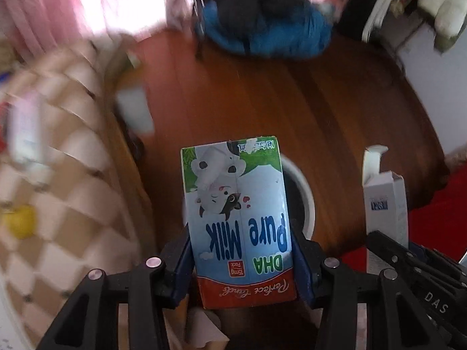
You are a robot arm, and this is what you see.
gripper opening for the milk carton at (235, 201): 1.8 inches
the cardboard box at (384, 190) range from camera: 5.0 inches
